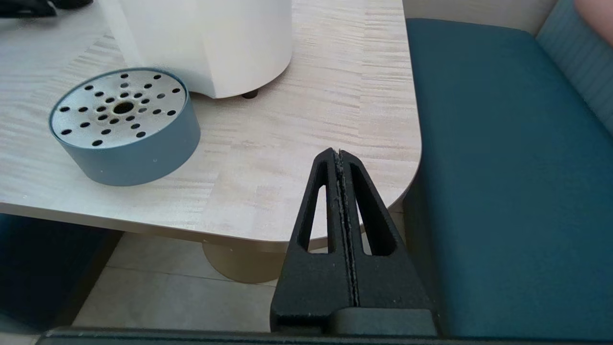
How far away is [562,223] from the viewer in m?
0.49

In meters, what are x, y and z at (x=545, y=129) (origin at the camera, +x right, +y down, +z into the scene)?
(0.490, -0.092, 0.633)

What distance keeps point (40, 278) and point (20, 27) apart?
54.8 cm

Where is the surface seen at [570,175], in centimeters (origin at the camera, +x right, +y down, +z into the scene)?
(47.4, 0.4, 55.4)

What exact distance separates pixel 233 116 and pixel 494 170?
48.0 cm

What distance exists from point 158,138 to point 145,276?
886mm

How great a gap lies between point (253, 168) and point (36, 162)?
21.7cm

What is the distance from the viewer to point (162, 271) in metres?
0.98

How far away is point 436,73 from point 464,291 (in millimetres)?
536

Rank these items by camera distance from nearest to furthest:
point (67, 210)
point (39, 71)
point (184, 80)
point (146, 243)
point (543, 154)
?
point (67, 210)
point (184, 80)
point (39, 71)
point (543, 154)
point (146, 243)

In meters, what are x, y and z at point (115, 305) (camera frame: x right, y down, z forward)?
(-0.555, 0.381, 0.881)

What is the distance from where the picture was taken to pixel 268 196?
0.27 meters

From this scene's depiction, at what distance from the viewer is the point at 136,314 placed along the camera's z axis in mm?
865

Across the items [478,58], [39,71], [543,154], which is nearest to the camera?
[39,71]

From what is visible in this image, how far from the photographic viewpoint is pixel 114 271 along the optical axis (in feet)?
3.14

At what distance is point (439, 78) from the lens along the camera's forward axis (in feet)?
2.44

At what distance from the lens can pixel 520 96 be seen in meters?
0.70

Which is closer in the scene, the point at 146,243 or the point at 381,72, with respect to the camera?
the point at 381,72

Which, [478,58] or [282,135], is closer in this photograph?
[282,135]

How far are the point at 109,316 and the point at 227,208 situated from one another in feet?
2.84

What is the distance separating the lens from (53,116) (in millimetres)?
271

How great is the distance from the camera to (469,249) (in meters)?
0.47
